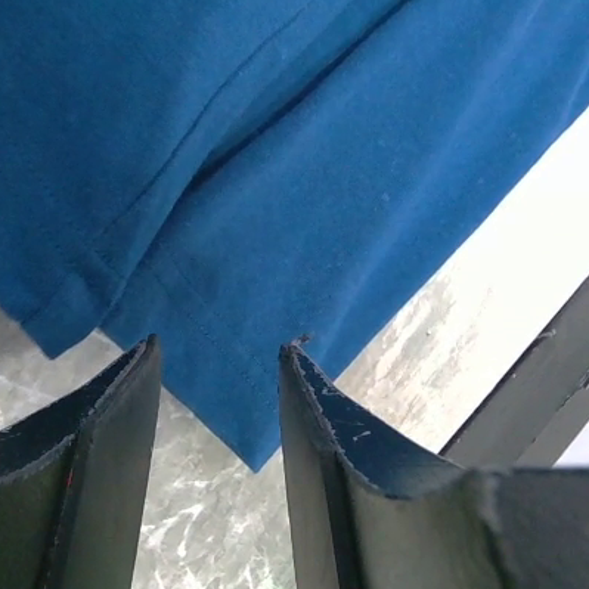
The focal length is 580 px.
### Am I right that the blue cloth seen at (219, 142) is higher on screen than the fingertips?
Yes.

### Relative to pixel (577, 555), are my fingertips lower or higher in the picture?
Higher.

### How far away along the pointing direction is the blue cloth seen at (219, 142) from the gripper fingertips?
1.9 inches.

